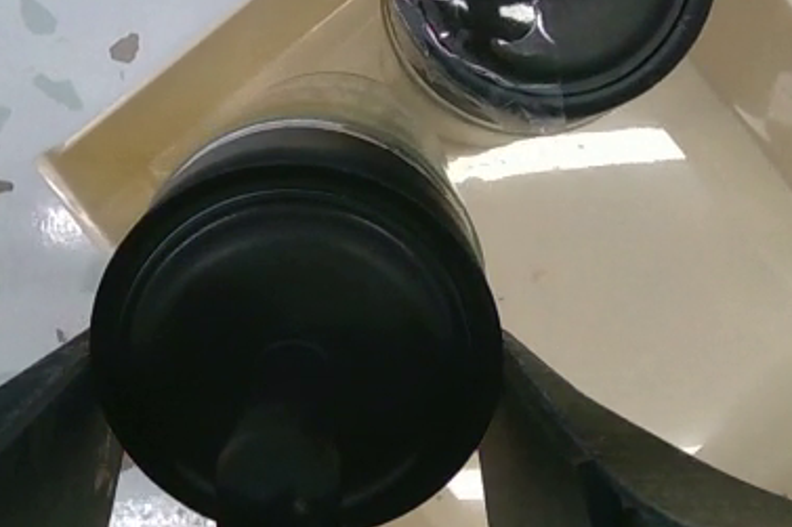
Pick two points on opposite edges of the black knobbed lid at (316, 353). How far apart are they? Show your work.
Actual span: about 5.8 cm
Endpoints: (162, 198), (445, 482)
Span in pixels = sqrt((445 - 162)^2 + (482 - 198)^2) = 401 px
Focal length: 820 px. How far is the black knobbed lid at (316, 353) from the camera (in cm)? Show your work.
Distance from the camera = focal length * actual span / span in pixels = 820 * 5.8 / 401 = 11.9 cm
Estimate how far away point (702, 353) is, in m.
0.262
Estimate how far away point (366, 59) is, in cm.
26.4
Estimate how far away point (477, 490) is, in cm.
26.8
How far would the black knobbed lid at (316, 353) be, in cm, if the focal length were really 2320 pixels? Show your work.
Distance from the camera = focal length * actual span / span in pixels = 2320 * 5.8 / 401 = 33.6 cm
